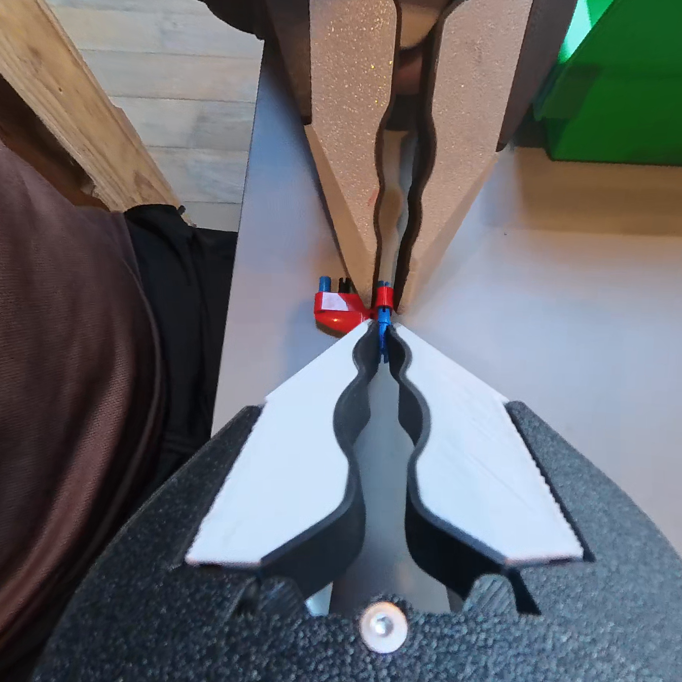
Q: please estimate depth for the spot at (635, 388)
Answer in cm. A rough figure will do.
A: 15cm
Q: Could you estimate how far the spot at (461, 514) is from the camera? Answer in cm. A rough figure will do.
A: 7cm
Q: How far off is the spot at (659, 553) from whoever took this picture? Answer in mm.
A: 57mm
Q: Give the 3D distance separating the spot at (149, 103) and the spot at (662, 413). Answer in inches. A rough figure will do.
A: 54in
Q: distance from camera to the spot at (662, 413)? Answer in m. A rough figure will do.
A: 0.15m
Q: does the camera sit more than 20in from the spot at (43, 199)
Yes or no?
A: no
